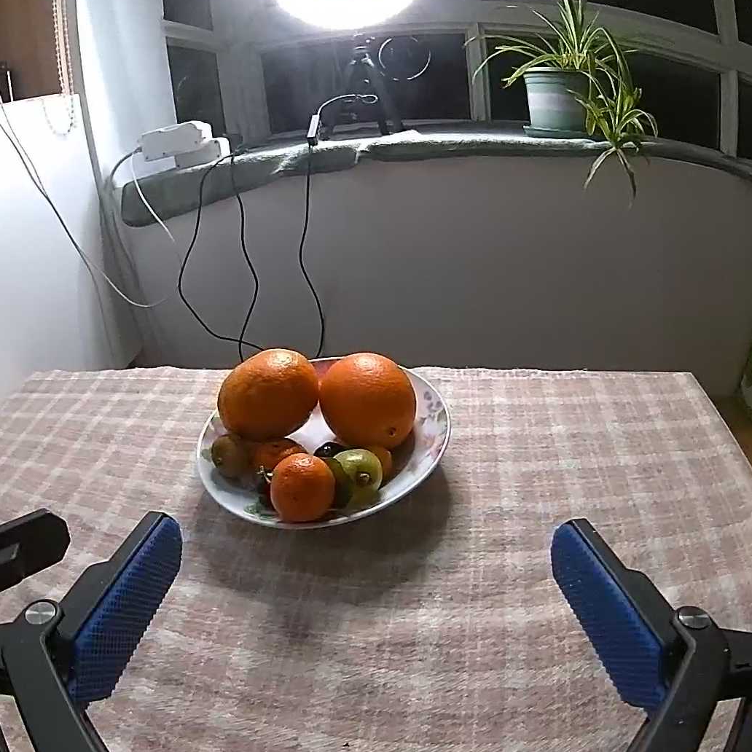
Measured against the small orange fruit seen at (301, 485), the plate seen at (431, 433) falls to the right in the image.
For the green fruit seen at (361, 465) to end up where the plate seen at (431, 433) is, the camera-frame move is 4.7cm right, 1.4cm up and 5.1cm forward.
